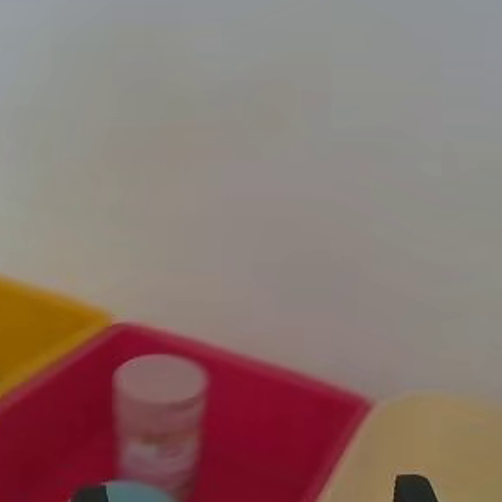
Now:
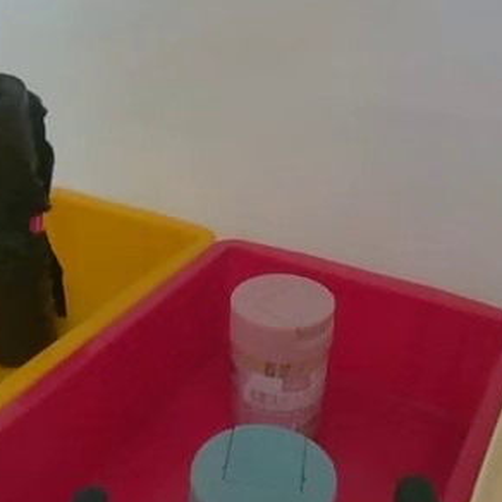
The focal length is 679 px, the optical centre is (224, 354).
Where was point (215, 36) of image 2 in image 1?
[122, 147]
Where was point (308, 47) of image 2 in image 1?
[200, 162]
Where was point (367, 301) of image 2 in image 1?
[236, 381]
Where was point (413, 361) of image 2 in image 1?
[277, 435]
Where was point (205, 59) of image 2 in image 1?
[113, 164]
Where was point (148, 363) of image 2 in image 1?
[41, 429]
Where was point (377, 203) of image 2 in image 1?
[257, 296]
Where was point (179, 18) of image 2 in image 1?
[92, 128]
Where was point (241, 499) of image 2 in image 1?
out of view
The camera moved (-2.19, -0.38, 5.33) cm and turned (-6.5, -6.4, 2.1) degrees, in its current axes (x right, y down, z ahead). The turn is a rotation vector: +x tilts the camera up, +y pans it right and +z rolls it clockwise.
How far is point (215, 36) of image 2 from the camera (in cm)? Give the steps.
Match in image 1: (122, 147)
Lens distortion: small
Without the rotation = (122, 147) rotated by (6.5, 6.4, -2.1) degrees = (187, 65)
Parallax in y = 65 - 36 = 29 px
Pixels from centre = 65 - 354 = -289 px
Depth = (focal length · move down - pixels from centre · move ahead) / parallax = (679 · (-0.38) - (-289) · 5.33) / 29 = (-258.02 - (-1540.37)) / 29 = 1282.35 / 29 = 44.2 cm
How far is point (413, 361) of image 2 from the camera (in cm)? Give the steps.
Match in image 1: (277, 435)
Lens distortion: small
Without the rotation = (277, 435) rotated by (6.5, 6.4, -2.1) degrees = (355, 355)
Parallax in x = 355 - 413 = -58 px
Pixels from centre = 355 - 224 = 131 px
Depth = (focal length · move right - pixels from centre · move ahead) / parallax = (679 · (-2.19) - 131 · 5.33) / (-58) = (-1487.01 - 698.23) / (-58) = -2185.24 / (-58) = 37.7 cm
